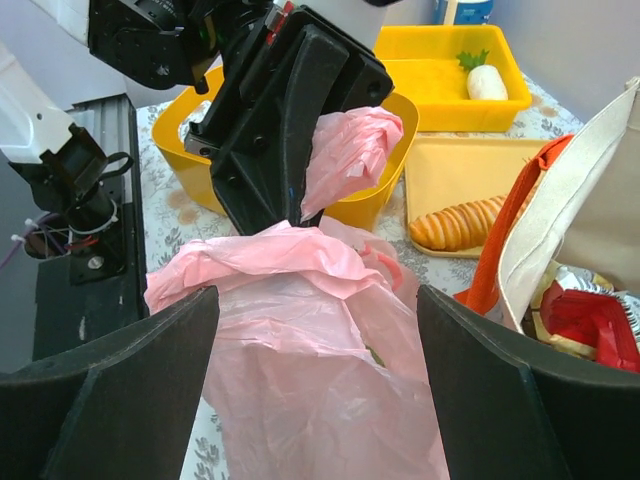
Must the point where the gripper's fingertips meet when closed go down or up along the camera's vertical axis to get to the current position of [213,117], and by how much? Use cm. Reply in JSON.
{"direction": "up", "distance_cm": 8.7}

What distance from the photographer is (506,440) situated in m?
0.078

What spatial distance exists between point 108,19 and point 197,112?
334mm

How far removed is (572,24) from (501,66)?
4.77 inches

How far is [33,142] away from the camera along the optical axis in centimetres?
39.8

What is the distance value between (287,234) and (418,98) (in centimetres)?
61.9

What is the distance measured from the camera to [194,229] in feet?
1.759

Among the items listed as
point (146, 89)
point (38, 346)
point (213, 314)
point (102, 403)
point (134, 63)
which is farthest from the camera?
point (146, 89)

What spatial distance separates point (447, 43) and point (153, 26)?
640 millimetres

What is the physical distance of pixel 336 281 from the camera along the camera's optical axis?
0.157 meters

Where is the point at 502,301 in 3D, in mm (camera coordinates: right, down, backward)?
(95, 30, -204)

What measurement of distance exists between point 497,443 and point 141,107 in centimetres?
83.2

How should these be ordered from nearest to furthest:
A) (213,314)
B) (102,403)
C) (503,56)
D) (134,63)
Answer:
1. (102,403)
2. (213,314)
3. (134,63)
4. (503,56)

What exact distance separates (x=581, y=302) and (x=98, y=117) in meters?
0.776

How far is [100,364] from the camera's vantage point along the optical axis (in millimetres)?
75

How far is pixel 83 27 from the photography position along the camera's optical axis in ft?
0.847

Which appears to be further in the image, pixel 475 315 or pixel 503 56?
pixel 503 56

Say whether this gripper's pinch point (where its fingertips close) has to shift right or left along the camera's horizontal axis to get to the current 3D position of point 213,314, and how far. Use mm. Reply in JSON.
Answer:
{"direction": "left", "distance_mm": 37}

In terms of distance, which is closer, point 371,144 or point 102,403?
point 102,403

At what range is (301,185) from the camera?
187 mm

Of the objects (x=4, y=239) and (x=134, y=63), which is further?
(x=4, y=239)

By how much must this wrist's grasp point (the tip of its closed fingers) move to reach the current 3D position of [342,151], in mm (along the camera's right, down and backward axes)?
(12, -61, -30)

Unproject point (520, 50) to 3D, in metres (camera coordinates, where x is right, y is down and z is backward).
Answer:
(0.380, -0.368, -0.738)

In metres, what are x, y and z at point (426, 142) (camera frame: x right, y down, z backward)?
(0.166, -0.159, -0.613)

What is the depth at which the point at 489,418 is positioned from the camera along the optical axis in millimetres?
86

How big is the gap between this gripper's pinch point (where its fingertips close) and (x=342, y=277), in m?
0.013

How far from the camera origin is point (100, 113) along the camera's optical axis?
71.2 centimetres
